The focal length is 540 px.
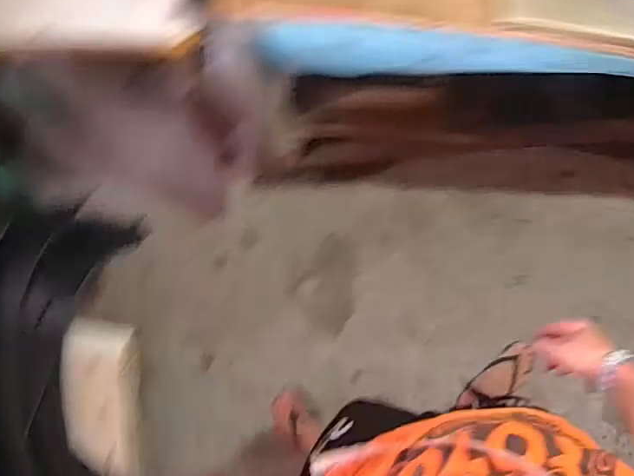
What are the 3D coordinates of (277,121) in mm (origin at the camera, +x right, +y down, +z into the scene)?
(-85, -227, 1057)

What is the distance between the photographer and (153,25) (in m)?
0.660

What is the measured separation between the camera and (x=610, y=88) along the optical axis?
0.985m

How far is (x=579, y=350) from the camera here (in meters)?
0.604

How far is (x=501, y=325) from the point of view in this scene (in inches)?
52.78

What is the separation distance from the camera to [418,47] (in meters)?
0.681

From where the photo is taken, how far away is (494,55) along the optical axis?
672mm

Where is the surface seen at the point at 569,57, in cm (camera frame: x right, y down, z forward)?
(33.3, -24.5, 63.1)

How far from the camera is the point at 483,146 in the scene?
1.225 metres

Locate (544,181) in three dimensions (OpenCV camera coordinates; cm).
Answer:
(61.6, -15.2, 134.9)

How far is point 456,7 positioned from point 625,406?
527mm

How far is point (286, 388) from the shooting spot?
4.446 ft

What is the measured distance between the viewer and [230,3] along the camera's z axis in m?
0.640
